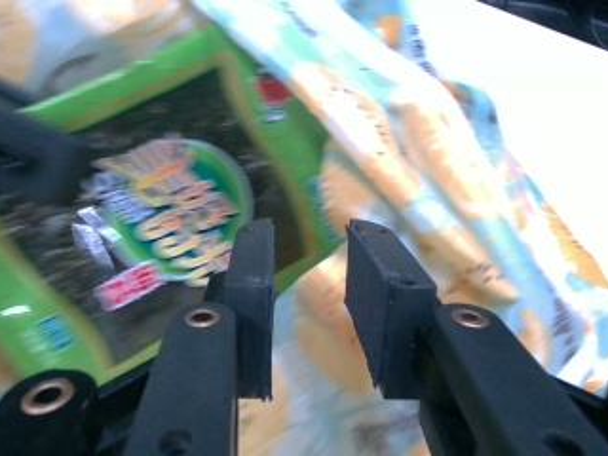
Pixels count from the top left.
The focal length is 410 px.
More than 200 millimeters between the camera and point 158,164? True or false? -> False
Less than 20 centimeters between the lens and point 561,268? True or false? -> True
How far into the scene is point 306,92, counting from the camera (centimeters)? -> Roughly 13.6 centimeters
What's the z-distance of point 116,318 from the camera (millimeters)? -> Roughly 157 millimeters
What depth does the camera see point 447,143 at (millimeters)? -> Roughly 136 millimeters
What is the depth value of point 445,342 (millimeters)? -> Roughly 66 millimeters
